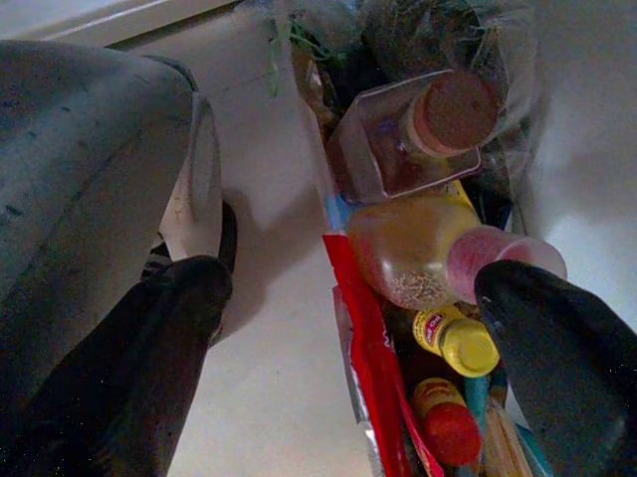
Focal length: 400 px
Query: So how far away from us is the spot at pixel column 152, row 313 in this picture? Reply in plain English.
Result: The spot at pixel column 152, row 313 sits about 0.068 m away.
Query: How distant is the spot at pixel column 368, row 345 from the spot at pixel column 152, row 313? Reply in plain English.
Result: That's roughly 0.237 m.
Query: The spot at pixel column 368, row 345 closer than 0.4 m to the lens?
Result: yes
Query: Relative to the spot at pixel column 25, row 238, how far back does the spot at pixel column 419, row 245 sit? Reply in plain English.
Result: Around 0.156 m, I think.
Query: Is the spot at pixel column 65, row 115 more distant from the camera than 0.26 m?
Result: no
Query: Would you say the spot at pixel column 390, row 400 sits under 0.2 m away from the camera?
Result: no
Query: distance the spot at pixel column 390, row 400 and the spot at pixel column 25, row 238
Reply in plain English.
Result: 0.254 m
